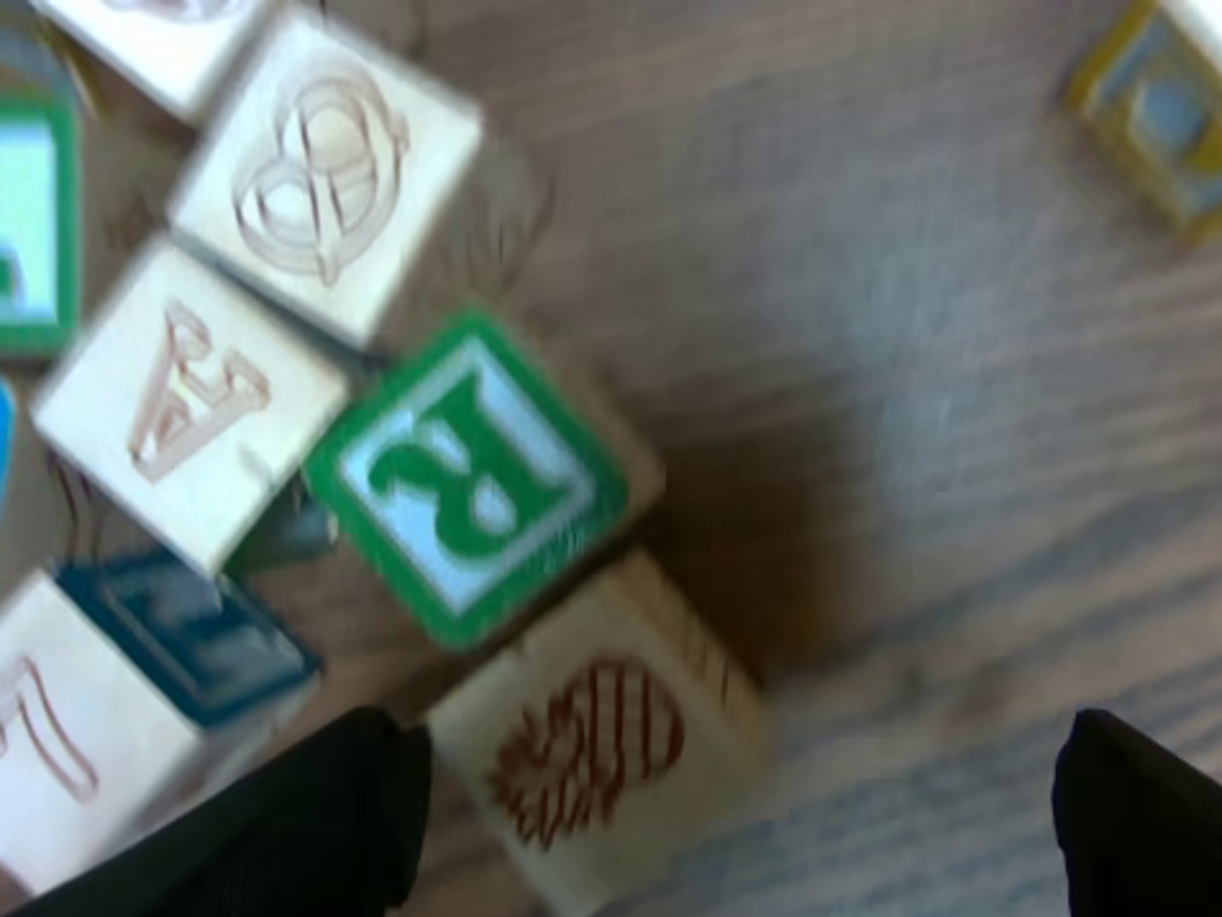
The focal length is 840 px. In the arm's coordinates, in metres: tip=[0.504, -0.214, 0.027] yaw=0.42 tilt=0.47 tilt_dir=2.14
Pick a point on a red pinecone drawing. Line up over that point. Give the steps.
Red pinecone drawing: at (593, 744)
Spot straight below the gripper: (701, 757)
Offset right in the picture: about -0.012 m
Offset up in the picture: about 0.001 m
Picture right, in the arm's axes = (cos(yaw), sin(yaw)) = (cos(0.42), sin(0.42)) = (0.913, 0.408)
Picture up, in the arm's axes = (-sin(yaw), cos(yaw)) = (-0.408, 0.913)
Move = offset right * picture right + offset up * picture up = -0.012 * (0.913, 0.408) + 0.001 * (-0.408, 0.913) = (-0.011, -0.004) m
Target = tip + move = (0.504, -0.214) + (-0.011, -0.004) = (0.493, -0.218) m
Length of the move = sqrt((-0.011)^2 + (-0.004)^2) = 0.012 m
Lined up to begin with (within 0.02 m)? 0.012 < 0.02, so yes
